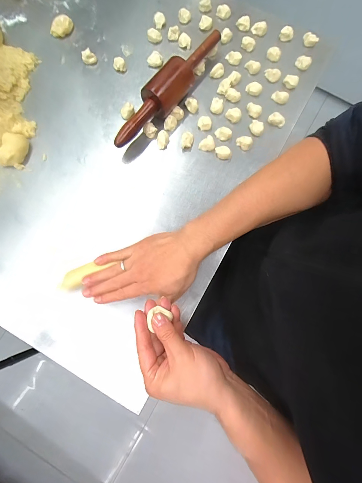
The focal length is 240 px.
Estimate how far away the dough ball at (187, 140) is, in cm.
44.7
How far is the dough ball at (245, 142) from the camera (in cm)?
44.6
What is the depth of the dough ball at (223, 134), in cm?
44.8
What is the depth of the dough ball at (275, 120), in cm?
45.4
